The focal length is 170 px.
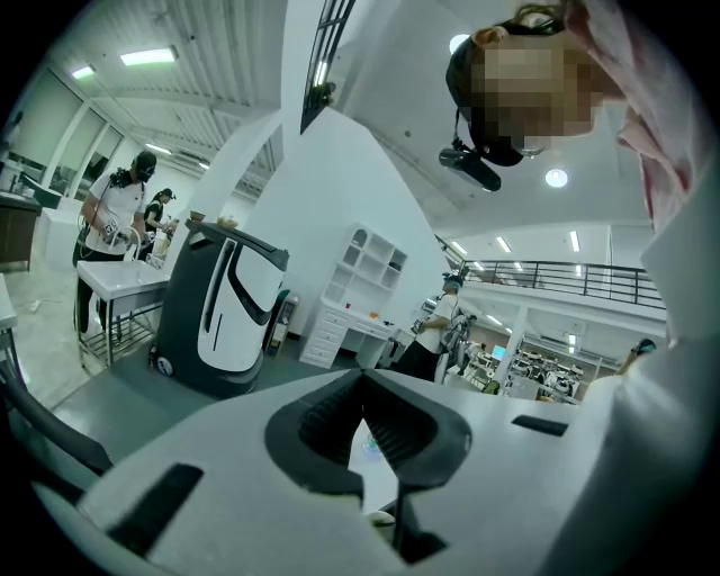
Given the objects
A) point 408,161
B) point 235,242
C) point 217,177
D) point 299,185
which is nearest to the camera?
point 235,242

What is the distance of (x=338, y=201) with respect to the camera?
2.267 m

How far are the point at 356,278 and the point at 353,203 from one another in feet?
3.659

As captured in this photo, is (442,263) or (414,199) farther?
(442,263)

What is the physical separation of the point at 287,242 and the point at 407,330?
92.63 inches

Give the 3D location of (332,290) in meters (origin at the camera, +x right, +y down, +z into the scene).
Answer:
(-0.347, 0.065, 2.220)

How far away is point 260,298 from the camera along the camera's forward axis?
92.6cm

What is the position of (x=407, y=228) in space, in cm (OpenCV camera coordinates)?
(82.1, -95.6, 269.6)

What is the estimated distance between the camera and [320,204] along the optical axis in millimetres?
2191

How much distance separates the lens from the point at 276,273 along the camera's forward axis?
99.4 cm

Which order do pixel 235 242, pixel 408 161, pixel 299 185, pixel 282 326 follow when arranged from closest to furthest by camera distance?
pixel 235 242
pixel 282 326
pixel 299 185
pixel 408 161

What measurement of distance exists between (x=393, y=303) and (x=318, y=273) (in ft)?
4.184

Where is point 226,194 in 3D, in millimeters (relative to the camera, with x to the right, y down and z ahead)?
(-1149, -802, 1146)

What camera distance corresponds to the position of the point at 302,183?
2.085 meters

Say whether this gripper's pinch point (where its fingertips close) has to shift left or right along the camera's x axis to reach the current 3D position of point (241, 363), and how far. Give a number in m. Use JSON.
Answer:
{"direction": "left", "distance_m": 0.746}

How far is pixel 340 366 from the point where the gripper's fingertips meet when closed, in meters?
2.265

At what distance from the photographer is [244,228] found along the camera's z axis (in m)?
1.904

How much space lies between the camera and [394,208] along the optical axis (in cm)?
257.4

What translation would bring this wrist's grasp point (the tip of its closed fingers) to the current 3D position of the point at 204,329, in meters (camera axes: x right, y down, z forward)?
(-0.883, 0.192, 0.638)

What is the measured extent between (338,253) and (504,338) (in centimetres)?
643.9

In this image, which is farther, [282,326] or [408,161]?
[408,161]

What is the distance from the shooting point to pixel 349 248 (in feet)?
7.315

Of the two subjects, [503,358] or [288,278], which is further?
[503,358]

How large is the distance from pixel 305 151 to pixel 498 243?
7736mm

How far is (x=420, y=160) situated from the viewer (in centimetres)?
475.8

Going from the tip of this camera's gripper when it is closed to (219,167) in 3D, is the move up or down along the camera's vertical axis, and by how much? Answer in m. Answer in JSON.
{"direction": "up", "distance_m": 1.054}

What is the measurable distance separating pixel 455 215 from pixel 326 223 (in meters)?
6.145
